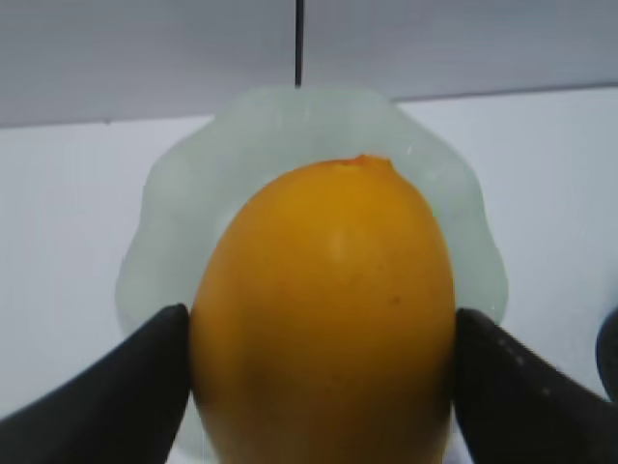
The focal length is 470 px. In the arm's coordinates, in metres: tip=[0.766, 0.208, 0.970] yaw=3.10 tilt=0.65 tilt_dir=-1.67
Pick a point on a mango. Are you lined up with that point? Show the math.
Mango: pixel (324, 318)
Going straight down, the gripper lands at: (319, 355)
Error right in the image ≈ -0.001 m
Error up in the image ≈ 0.007 m
Image right, in the arm's axes = (cos(yaw), sin(yaw)) = (cos(3.10), sin(3.10)) = (-0.999, 0.042)
Image up, in the arm's axes = (-sin(yaw), cos(yaw)) = (-0.042, -0.999)
Move = error right × image right + error up × image up = -0.001 × (-0.999, 0.042) + 0.007 × (-0.042, -0.999) = (0.001, -0.007) m
Target = tip + move = (0.766, 0.208) + (0.001, -0.007) = (0.767, 0.201) m
Length of the move = √(0.001² + (-0.007)²) = 0.007 m
Lined up (within 0.02 m)? 0.007 < 0.02, so yes
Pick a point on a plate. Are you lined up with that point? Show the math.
Plate: pixel (174, 233)
Going straight down, the gripper lands at: (319, 355)
Error right in the image ≈ -0.076 m
Error up in the image ≈ 0.067 m
Image right, in the arm's axes = (cos(yaw), sin(yaw)) = (cos(3.10), sin(3.10)) = (-0.999, 0.042)
Image up, in the arm's axes = (-sin(yaw), cos(yaw)) = (-0.042, -0.999)
Move = error right × image right + error up × image up = -0.076 × (-0.999, 0.042) + 0.067 × (-0.042, -0.999) = (0.073, -0.070) m
Target = tip + move = (0.766, 0.208) + (0.073, -0.070) = (0.839, 0.138) m
Length of the move = √(0.073² + (-0.070)²) = 0.101 m
Lined up (within 0.02 m)? 0.101 ≥ 0.02, so no
